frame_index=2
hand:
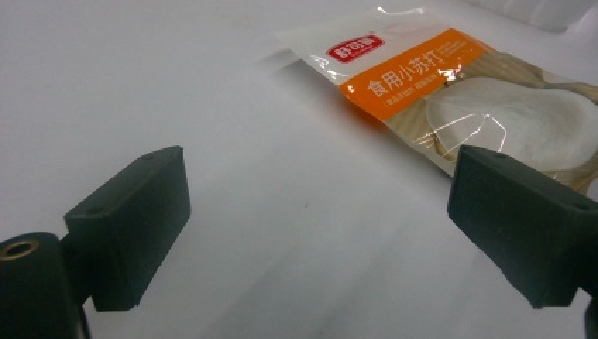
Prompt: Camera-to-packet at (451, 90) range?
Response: The packet at (451, 90) appears at a camera distance of 20.1 centimetres.

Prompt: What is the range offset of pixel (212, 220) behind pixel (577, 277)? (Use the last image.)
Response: The distance from the camera to pixel (212, 220) exceeds that to pixel (577, 277) by 7.9 centimetres.

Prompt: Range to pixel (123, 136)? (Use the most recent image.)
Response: As far as I can tell, pixel (123, 136) is 17.0 centimetres from the camera.

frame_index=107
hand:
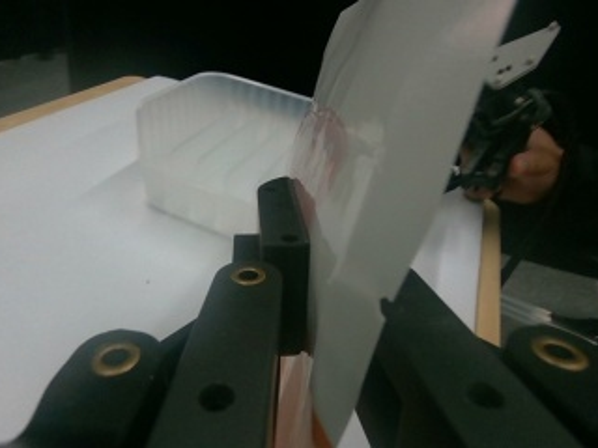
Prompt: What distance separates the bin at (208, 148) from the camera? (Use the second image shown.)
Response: The bin at (208, 148) has a depth from the camera of 41.7 centimetres.

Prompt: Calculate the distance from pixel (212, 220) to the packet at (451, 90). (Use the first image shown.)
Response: Between pixel (212, 220) and the packet at (451, 90), the distance is 17.0 centimetres.

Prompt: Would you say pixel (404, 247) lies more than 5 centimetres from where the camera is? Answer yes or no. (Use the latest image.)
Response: Yes.

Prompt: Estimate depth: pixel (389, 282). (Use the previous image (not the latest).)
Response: From the lens, pixel (389, 282) is about 13.1 centimetres away.

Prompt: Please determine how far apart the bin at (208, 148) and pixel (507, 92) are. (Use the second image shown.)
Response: Measured in 3D, the distance from the bin at (208, 148) to pixel (507, 92) is 28.7 centimetres.

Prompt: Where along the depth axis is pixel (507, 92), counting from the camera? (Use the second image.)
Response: Measured from the camera, pixel (507, 92) is 38.0 centimetres away.

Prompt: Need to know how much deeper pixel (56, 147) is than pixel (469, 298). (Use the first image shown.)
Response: Relative to pixel (469, 298), pixel (56, 147) is further back by 3.1 centimetres.

